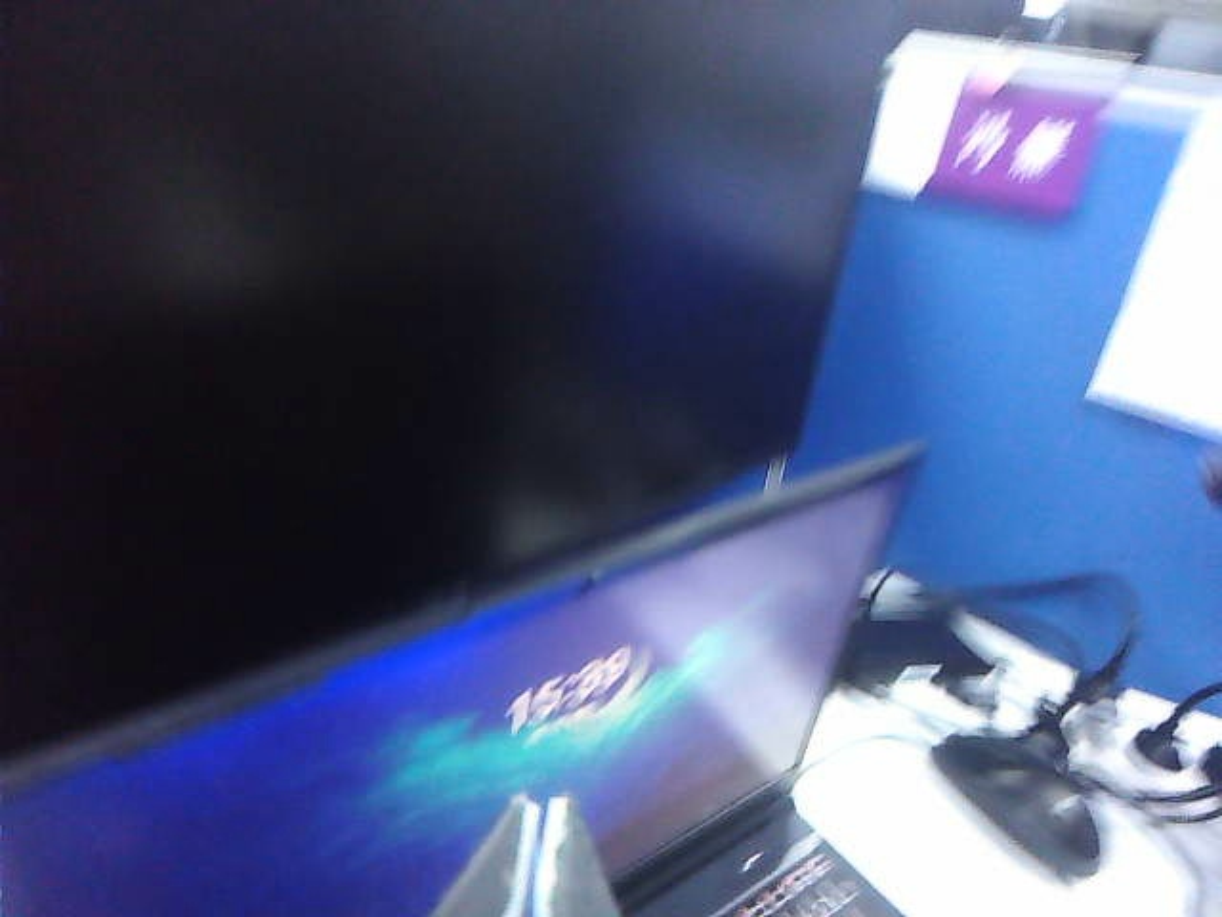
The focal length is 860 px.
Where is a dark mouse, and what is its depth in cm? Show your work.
Pixel: (1012, 784)
Edges: (1000, 826), (1055, 768)
Size in the image = √((1055 - 1000)² + (826 - 768)²) = 80 px
Physical size ≈ 4.8 cm
Distance from the camera = focal length × physical size / size in the image = 860 × 4.8 / 80 = 51.6 cm
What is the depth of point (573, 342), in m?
0.427
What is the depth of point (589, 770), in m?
0.351
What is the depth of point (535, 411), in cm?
43.1
